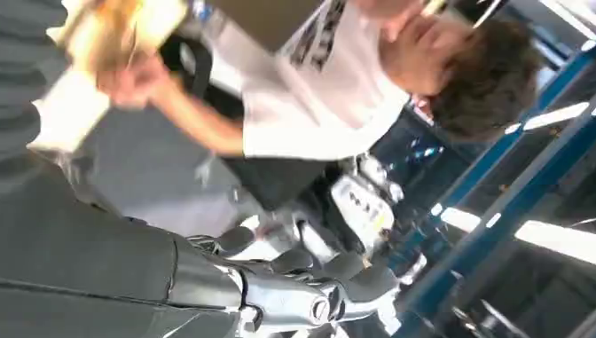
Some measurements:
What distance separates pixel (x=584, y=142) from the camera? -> 3.68 metres or so.
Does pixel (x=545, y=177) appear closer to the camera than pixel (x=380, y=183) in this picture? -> Nope
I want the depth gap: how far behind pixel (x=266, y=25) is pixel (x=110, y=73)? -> That's about 0.24 metres.
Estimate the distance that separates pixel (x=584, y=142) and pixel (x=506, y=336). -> Around 2.76 metres, point to point.
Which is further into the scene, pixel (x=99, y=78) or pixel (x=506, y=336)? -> Pixel (x=506, y=336) is the farther one.
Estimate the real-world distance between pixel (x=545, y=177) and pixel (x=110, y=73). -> About 4.19 metres apart.
